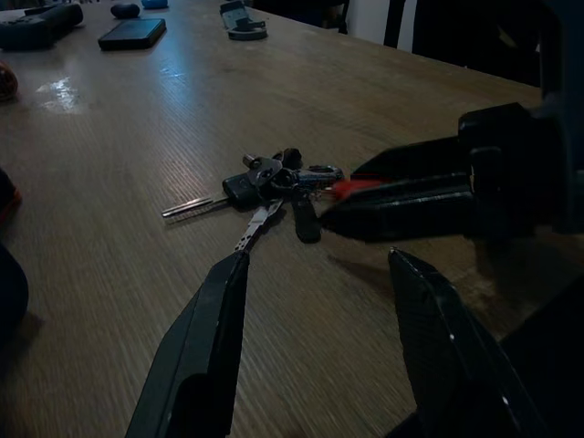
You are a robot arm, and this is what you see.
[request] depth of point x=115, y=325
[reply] 167 millimeters
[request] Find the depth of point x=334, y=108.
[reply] 369 millimeters
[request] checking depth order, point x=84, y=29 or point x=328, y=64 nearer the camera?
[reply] Point x=328, y=64
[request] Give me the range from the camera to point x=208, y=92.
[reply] 406 millimeters
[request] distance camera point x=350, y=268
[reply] 195 millimeters
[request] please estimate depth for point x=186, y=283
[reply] 186 millimeters
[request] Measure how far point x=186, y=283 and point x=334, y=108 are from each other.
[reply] 252 millimeters
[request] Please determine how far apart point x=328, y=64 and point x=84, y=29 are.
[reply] 513 millimeters
